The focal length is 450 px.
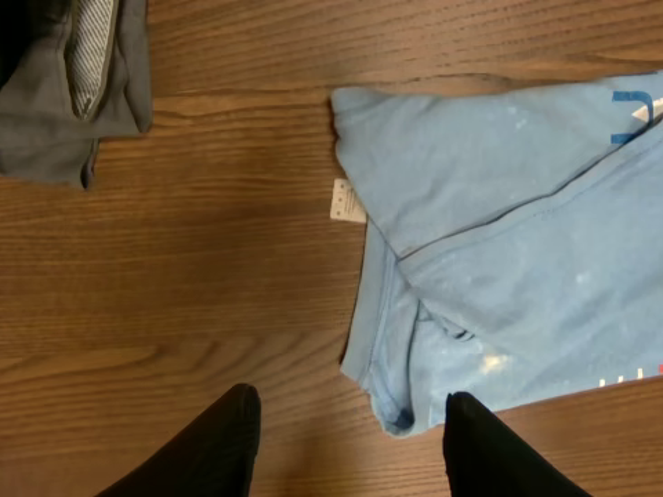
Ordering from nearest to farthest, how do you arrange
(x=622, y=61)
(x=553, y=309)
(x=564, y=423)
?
(x=622, y=61)
(x=553, y=309)
(x=564, y=423)

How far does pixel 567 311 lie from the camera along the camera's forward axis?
12.02 inches

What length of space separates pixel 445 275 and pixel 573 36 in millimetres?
165

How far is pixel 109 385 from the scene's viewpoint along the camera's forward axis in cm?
32.9

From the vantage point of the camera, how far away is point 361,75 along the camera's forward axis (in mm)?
269

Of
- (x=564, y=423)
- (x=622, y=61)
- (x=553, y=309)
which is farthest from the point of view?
(x=564, y=423)

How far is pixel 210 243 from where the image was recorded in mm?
299

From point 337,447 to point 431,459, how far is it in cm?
7.3

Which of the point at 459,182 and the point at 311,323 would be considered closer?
the point at 459,182

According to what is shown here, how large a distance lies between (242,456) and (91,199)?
0.259 metres

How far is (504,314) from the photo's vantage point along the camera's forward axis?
307mm

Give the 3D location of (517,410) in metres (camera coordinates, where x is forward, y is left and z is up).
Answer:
(0.329, -0.140, -0.122)

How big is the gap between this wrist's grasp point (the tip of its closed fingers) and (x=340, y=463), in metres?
0.281

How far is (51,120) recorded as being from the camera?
0.253 meters

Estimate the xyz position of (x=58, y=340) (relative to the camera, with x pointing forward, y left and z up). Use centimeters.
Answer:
(32.0, 18.9, -6.4)

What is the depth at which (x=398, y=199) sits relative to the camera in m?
0.287

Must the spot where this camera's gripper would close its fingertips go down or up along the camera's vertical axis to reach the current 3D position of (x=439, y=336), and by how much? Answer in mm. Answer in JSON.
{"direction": "down", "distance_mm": 28}

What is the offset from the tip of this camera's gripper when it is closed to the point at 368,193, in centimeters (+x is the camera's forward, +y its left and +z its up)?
(19.1, -1.9, 6.9)

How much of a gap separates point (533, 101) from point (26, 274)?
0.346 m

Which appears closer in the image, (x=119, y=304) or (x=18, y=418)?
(x=119, y=304)

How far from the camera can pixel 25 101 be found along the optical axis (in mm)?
227

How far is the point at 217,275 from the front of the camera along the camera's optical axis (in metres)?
0.305

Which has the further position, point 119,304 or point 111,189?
point 119,304

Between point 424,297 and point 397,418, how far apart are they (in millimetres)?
98

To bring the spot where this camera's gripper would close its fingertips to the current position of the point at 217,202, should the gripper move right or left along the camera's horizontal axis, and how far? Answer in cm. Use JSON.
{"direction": "left", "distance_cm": 7.7}

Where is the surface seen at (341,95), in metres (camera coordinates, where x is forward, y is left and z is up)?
(0.271, -0.007, 0.092)

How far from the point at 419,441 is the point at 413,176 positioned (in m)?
0.201
